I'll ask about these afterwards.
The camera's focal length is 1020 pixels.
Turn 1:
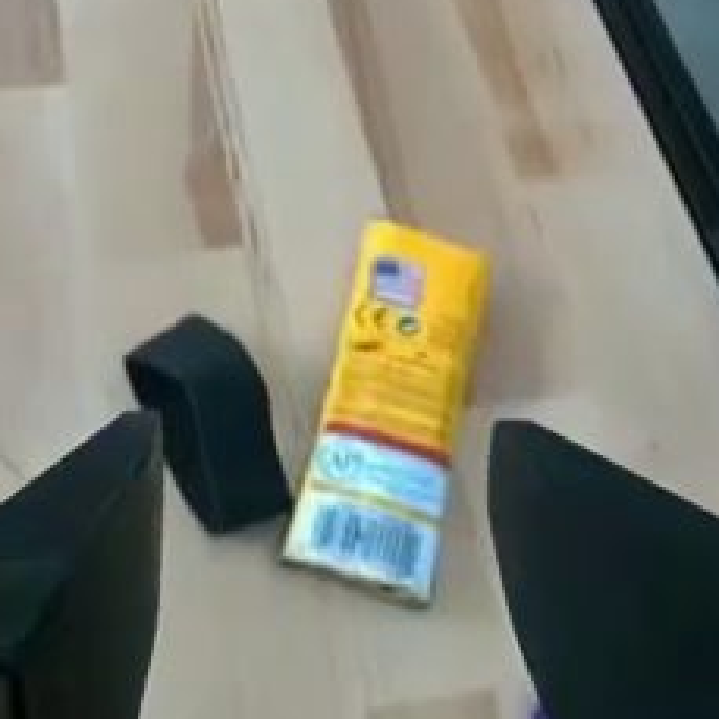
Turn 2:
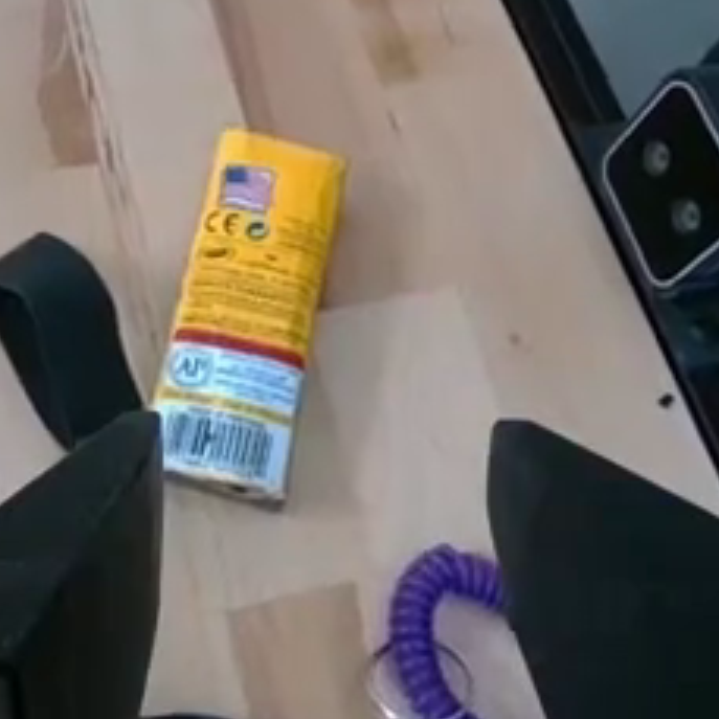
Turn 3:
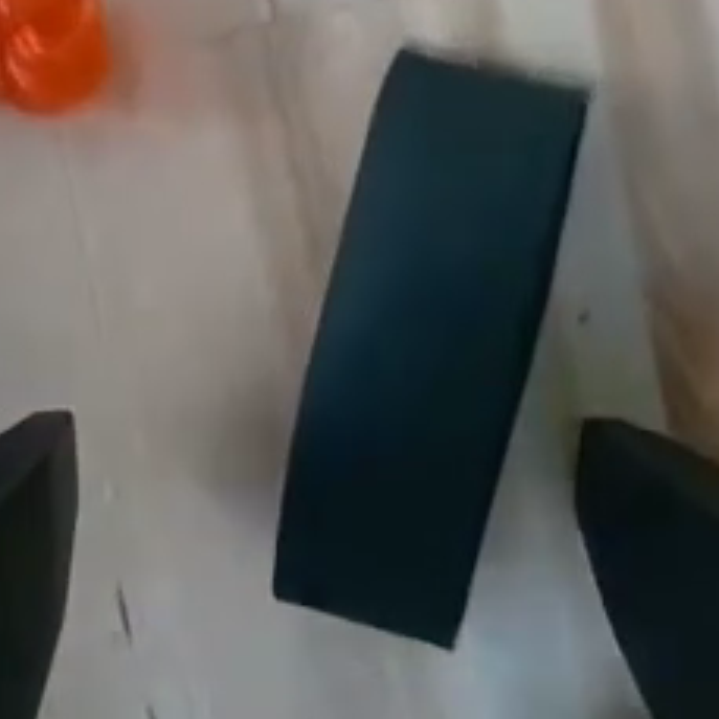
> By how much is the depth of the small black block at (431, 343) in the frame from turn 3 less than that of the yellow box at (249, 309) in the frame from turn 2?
15.1 cm.
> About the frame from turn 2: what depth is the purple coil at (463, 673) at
About 23.2 cm.
